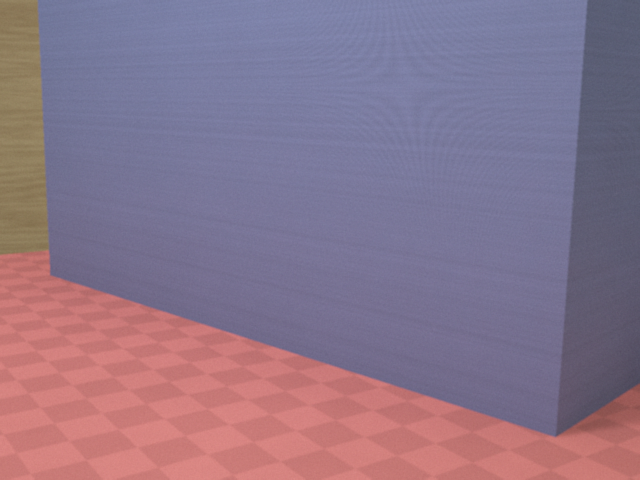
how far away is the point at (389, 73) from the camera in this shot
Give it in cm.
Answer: 34.5 cm
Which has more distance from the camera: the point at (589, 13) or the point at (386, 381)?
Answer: the point at (386, 381)
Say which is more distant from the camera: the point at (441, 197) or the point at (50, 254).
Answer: the point at (50, 254)
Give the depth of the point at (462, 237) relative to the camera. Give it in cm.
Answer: 32.9 cm
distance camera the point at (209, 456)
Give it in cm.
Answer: 28.9 cm
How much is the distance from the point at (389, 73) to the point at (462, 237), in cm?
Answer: 8.0 cm
